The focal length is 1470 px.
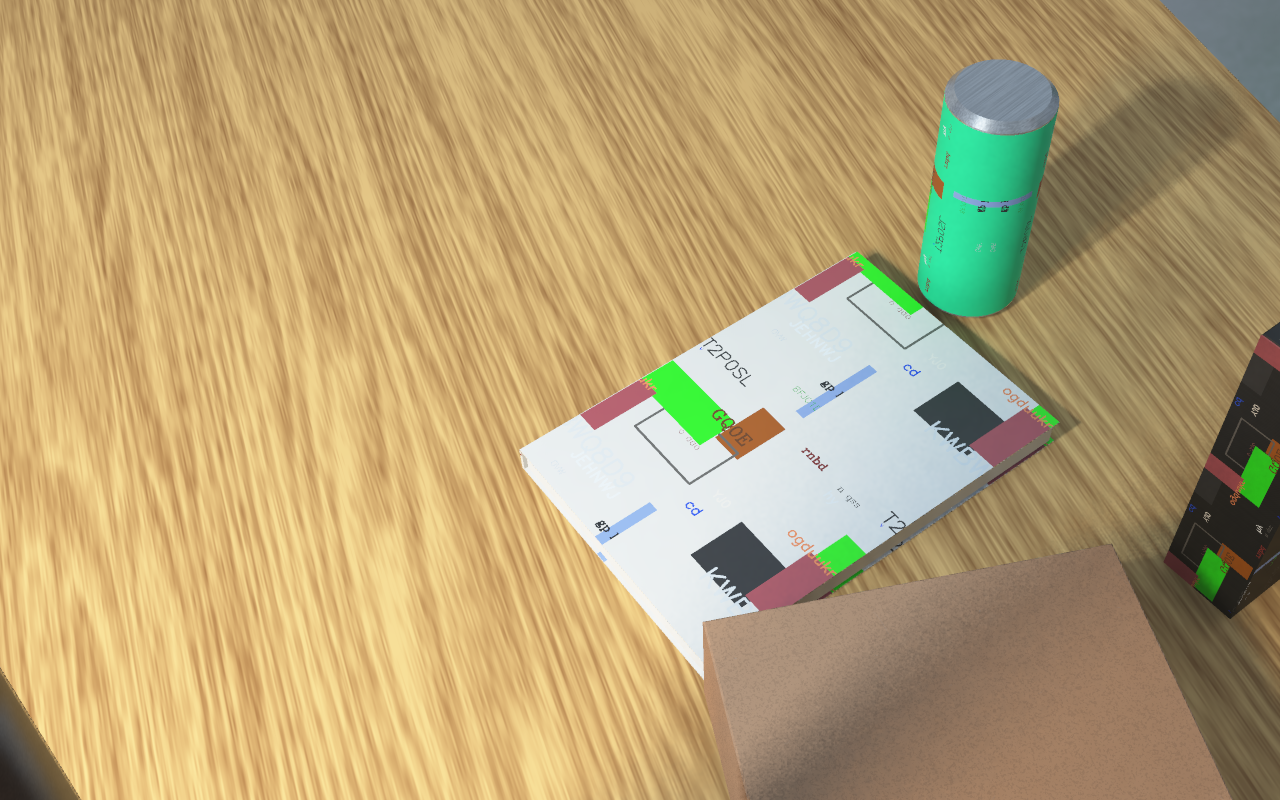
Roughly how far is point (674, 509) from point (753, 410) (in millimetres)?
70

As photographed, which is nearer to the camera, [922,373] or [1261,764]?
[1261,764]

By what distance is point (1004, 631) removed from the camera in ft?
1.94

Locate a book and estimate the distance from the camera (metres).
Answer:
[785,452], 0.710 metres

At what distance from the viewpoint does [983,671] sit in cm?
57.9

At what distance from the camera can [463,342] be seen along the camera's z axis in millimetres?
784

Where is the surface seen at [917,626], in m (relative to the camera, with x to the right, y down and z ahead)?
(0.112, 0.091, 0.593)

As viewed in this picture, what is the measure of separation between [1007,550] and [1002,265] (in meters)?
0.15

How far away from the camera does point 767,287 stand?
0.80 meters

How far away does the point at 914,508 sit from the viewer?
2.250 ft

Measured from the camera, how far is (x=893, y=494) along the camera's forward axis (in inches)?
27.22

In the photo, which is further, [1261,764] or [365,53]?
[365,53]

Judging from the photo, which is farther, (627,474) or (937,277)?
(937,277)

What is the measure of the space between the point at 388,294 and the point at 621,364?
0.14 m

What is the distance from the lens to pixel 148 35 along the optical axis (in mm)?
965

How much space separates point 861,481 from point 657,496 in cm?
9.7

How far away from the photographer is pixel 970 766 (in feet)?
1.82

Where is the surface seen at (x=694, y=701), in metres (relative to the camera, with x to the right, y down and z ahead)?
(0.024, 0.132, 0.646)
